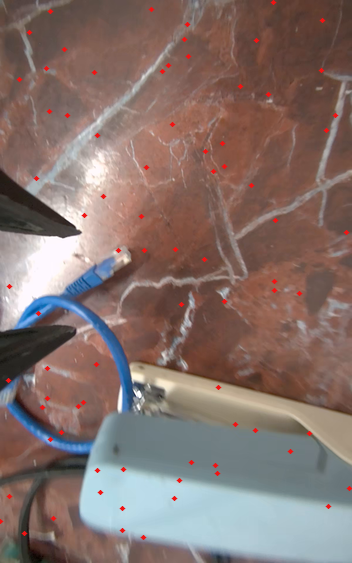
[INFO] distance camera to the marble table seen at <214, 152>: 11.5 centimetres
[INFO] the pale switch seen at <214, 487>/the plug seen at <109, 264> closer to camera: the pale switch
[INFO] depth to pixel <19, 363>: 6.1 centimetres
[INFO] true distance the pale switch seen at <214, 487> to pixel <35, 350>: 8.1 centimetres
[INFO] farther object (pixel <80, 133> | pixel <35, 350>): pixel <80, 133>
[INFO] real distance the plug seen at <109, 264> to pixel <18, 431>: 16.6 centimetres
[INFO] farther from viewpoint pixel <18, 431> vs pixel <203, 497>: pixel <18, 431>
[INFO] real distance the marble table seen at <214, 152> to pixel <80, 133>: 7.9 centimetres
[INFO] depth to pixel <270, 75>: 10.6 centimetres
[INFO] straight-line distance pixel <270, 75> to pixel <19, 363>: 17.1 centimetres
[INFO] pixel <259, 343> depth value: 12.7 centimetres
